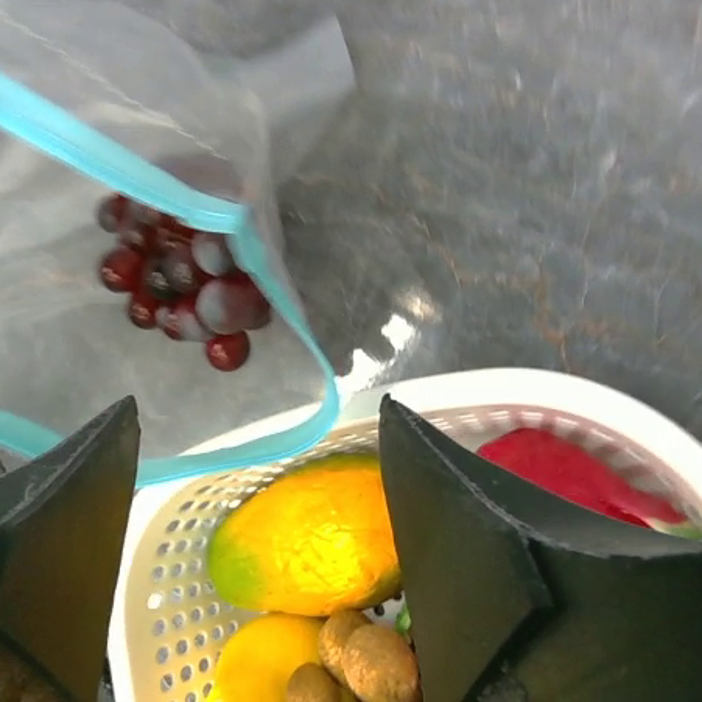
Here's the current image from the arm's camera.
What's the forward offset of the mango seen at (308,539) from the fingertips along the tool axis? Approximately 14 mm.
Q: lateral offset of the mango seen at (308,539) from the end effector's fingertips. Right 19 mm.
